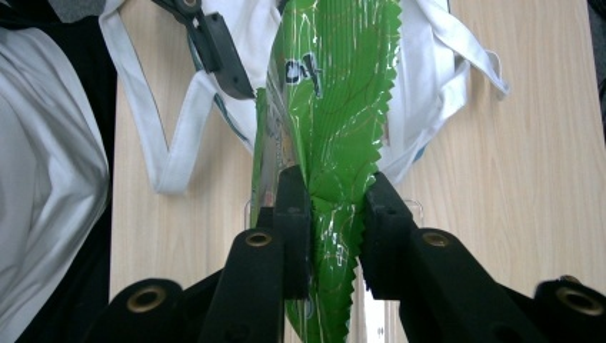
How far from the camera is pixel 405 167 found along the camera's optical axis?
0.265 m

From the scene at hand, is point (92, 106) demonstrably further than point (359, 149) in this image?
Yes

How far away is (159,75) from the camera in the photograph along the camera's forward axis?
0.325 meters

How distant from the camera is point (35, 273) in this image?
322 millimetres

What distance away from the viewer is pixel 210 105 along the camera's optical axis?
25.8 centimetres

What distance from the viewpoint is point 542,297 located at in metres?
0.057

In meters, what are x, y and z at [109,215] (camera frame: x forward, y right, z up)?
(0.377, -0.235, -0.052)

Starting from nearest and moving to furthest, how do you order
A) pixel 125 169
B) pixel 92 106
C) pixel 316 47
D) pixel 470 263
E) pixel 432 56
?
pixel 470 263 < pixel 316 47 < pixel 432 56 < pixel 125 169 < pixel 92 106

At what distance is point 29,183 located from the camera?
0.997ft

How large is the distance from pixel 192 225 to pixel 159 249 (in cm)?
3.9

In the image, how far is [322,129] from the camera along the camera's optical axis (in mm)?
81

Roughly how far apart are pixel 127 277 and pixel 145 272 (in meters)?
0.017

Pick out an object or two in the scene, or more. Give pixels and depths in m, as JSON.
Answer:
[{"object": "crinkled packet", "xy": [336, 86], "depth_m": 0.078}]

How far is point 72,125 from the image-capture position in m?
0.351

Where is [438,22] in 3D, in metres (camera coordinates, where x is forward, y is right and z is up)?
(0.279, 0.123, 0.136)

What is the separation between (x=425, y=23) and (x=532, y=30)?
0.233 m

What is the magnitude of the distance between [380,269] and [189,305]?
0.044m

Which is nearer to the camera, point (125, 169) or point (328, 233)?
point (328, 233)
